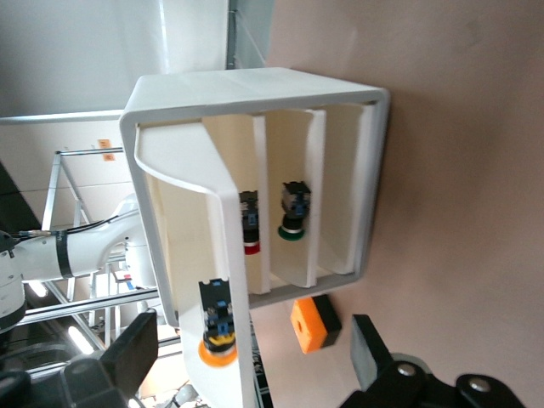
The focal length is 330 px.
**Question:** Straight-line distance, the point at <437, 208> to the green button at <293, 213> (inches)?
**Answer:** 6.7 in.

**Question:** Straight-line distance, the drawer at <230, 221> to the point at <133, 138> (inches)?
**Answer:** 6.3 in.

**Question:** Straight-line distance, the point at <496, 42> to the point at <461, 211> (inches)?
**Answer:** 5.7 in.

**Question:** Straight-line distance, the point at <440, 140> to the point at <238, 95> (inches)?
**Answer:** 8.4 in.

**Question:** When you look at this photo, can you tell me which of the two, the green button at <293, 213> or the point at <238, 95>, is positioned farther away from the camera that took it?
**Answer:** The green button at <293, 213>.

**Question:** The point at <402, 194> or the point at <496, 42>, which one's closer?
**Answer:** The point at <496, 42>.

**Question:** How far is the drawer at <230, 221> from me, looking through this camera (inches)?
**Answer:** 8.0 in.

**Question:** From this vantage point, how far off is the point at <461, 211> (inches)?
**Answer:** 12.3 in.

